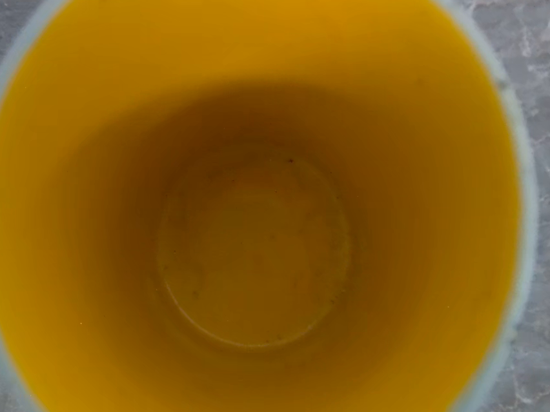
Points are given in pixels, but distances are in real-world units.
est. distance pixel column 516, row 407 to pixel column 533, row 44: 134 millimetres
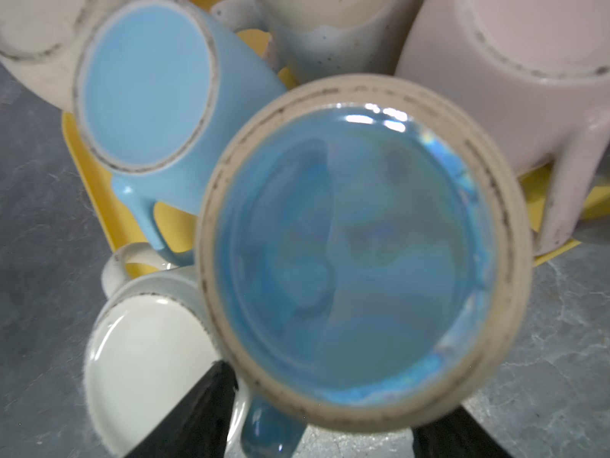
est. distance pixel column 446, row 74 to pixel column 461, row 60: 6 millimetres
